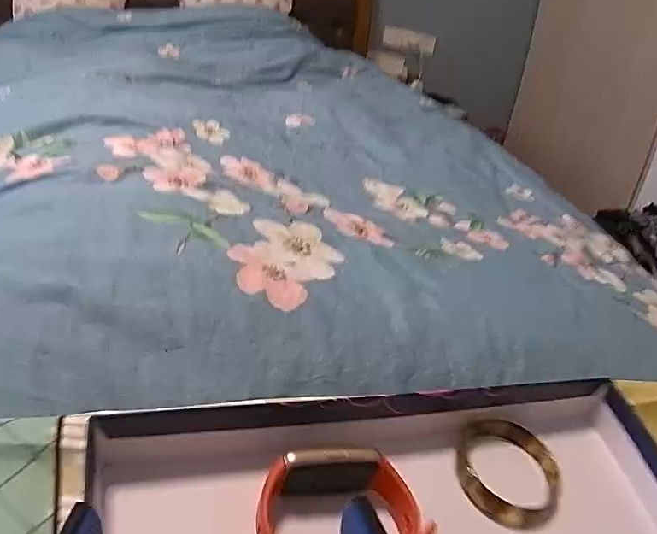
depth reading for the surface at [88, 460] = 16.9 centimetres.
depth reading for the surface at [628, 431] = 27.2 centimetres.
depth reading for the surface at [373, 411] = 22.8 centimetres.
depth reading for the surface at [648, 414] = 31.3 centimetres.
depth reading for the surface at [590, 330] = 58.0 centimetres.
